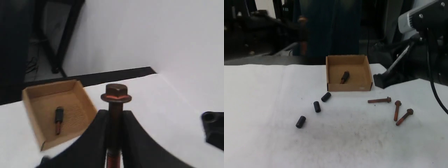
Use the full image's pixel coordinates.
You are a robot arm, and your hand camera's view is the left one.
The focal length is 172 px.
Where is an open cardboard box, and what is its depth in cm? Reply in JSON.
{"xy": [49, 88], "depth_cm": 48.4}
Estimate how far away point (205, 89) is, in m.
0.717
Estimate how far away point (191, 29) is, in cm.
72.7
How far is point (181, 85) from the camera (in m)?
0.793
